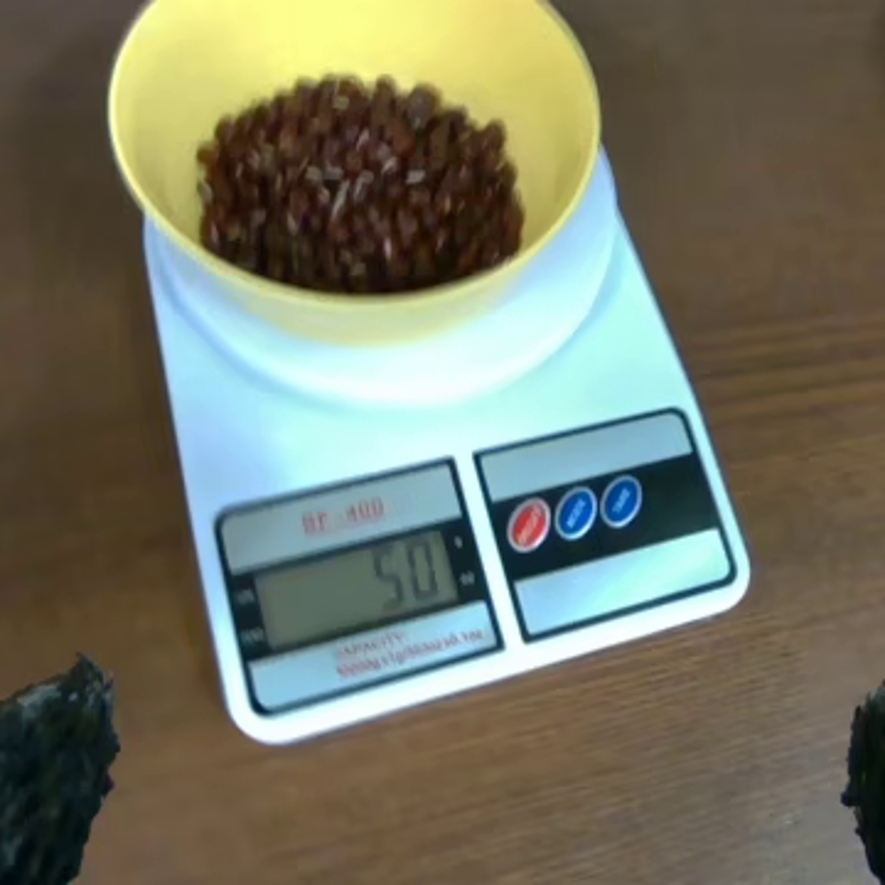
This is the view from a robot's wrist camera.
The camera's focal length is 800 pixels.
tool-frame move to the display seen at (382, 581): 0.030 m to the left; 0.058 m down; 0.110 m forward
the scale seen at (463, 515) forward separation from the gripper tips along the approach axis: 0.125 m
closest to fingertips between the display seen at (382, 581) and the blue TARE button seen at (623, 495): the display
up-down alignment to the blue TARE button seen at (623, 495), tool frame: 0.046 m down
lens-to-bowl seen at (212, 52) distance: 0.218 m
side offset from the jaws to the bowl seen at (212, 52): 0.077 m to the left
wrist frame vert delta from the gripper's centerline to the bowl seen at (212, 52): 0.073 m up
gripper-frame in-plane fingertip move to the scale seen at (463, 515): 0.008 m to the left; 0.046 m down
